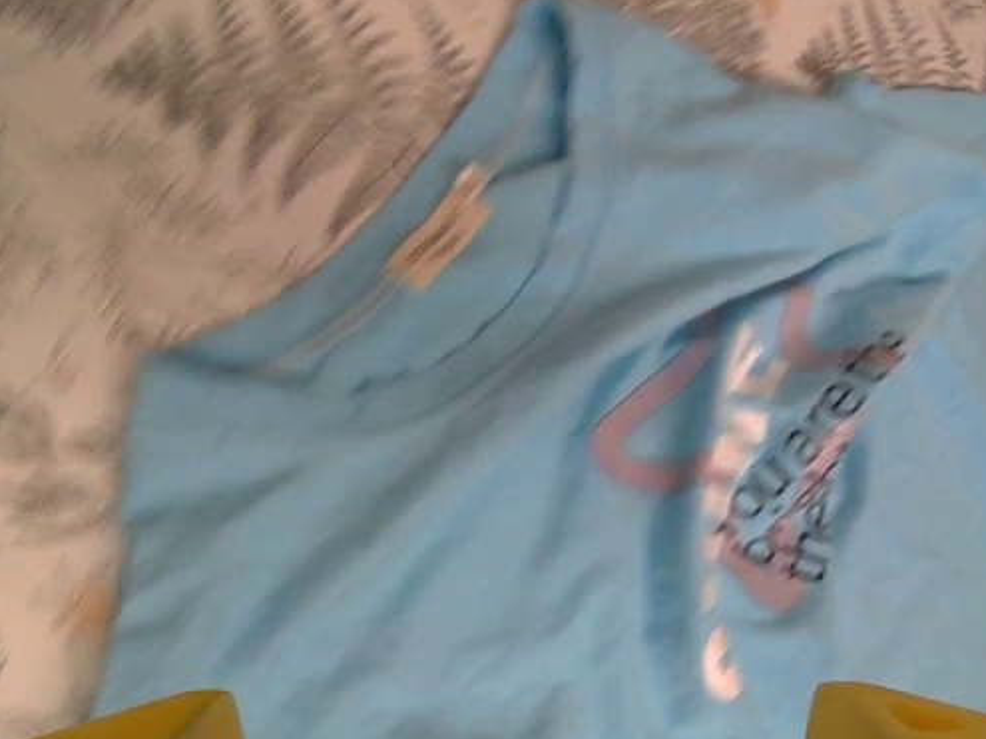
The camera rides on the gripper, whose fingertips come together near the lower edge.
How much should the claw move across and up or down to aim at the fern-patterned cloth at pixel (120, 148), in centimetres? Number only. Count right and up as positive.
(-12.0, +4.9)
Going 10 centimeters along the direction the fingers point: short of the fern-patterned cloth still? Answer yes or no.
yes
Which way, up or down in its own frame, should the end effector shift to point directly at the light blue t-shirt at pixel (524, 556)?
down
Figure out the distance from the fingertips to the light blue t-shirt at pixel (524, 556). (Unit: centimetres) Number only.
17.7
